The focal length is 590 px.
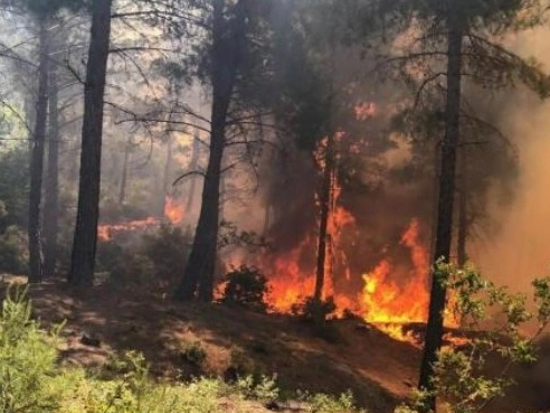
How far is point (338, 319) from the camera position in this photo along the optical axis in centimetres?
1931

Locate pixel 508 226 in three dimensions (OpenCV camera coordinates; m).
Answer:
(11.81, 1.02, 29.21)

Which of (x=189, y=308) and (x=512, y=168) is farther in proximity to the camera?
(x=512, y=168)

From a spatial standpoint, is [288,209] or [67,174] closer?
[288,209]

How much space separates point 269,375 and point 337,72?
13.5 m

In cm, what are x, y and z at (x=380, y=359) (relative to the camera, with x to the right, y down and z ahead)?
(299, 432, 1652)

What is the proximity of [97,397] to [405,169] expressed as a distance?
779 inches

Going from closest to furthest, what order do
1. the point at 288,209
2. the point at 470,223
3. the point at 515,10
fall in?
the point at 515,10 → the point at 470,223 → the point at 288,209

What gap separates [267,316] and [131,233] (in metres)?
19.7

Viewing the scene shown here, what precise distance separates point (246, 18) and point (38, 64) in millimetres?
9881

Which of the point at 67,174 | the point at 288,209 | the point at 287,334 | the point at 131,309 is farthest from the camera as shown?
the point at 67,174

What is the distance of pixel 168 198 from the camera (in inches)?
2003

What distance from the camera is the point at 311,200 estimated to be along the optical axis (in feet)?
92.2

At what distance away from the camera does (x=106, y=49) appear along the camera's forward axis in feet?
43.0

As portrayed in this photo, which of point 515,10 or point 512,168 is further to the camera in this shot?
point 512,168

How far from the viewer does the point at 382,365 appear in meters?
16.1

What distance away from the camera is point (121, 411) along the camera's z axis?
205 inches

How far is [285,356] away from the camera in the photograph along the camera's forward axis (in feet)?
42.9

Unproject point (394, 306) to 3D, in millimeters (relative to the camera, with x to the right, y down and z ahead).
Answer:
(5449, 4549, 26698)

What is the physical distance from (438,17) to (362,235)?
59.0ft

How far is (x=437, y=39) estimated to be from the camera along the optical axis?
1240 cm

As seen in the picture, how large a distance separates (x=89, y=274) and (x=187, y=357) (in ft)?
13.1

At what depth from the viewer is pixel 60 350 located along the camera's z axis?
972cm
